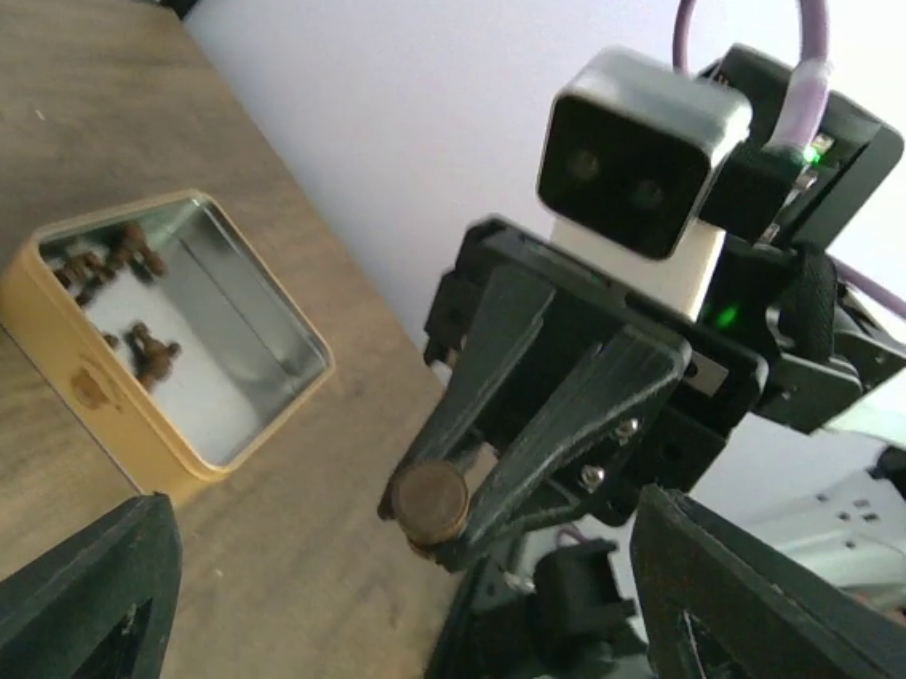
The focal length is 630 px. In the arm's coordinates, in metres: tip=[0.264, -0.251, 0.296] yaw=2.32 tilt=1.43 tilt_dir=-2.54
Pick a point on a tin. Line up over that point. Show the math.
Tin: pixel (77, 376)
Going straight down, the gripper lands: below the image
Error right in the image ≈ -0.007 m
Error up in the image ≈ 0.211 m
Image right, in the arm's axes = (cos(yaw), sin(yaw)) = (cos(2.32), sin(2.32)) = (-0.681, 0.732)
Image up, in the arm's axes = (-sin(yaw), cos(yaw)) = (-0.732, -0.681)
Move = error right * image right + error up * image up = -0.007 * (-0.681, 0.732) + 0.211 * (-0.732, -0.681) = (-0.150, -0.149) m
New position = tip + move = (0.264, -0.251) + (-0.150, -0.149) = (0.114, -0.400) m
Length of the move = sqrt((-0.150)^2 + (-0.149)^2) = 0.211 m
Lined up already (within 0.02 m)? 0.211 >= 0.02, so no
